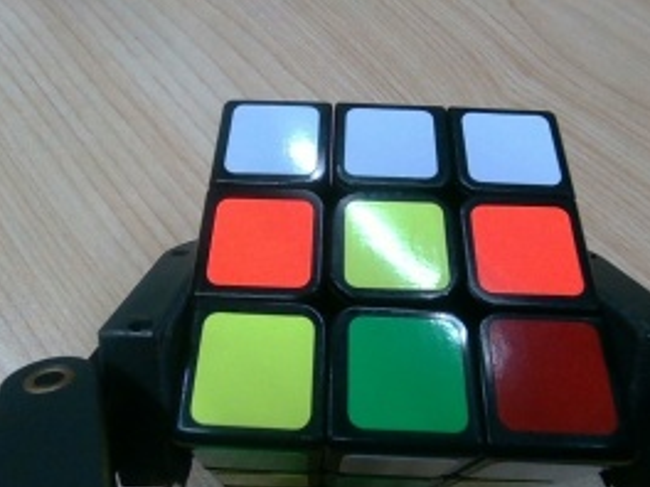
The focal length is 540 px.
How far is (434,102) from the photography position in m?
0.17

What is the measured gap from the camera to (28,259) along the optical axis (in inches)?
5.34

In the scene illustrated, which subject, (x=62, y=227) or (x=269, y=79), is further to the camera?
(x=269, y=79)

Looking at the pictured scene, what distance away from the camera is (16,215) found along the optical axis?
0.14 metres

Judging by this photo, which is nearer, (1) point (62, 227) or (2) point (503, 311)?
(2) point (503, 311)

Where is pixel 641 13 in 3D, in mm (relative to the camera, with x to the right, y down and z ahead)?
(121, -88, 205)

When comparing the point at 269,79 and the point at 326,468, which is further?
the point at 269,79

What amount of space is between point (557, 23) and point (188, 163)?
0.479 ft

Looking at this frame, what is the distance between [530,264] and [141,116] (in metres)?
0.13

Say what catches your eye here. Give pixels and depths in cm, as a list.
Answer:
- cube (405,281): 6.6 cm

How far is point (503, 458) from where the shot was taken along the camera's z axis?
0.06 m

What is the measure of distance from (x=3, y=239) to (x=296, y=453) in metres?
0.12

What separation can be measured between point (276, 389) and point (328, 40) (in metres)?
0.15

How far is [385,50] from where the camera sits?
0.19m

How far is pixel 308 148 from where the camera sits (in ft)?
0.25

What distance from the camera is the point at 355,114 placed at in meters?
0.08

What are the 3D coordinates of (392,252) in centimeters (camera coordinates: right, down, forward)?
(0.9, 0.1, 6.8)

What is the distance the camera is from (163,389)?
0.06 metres
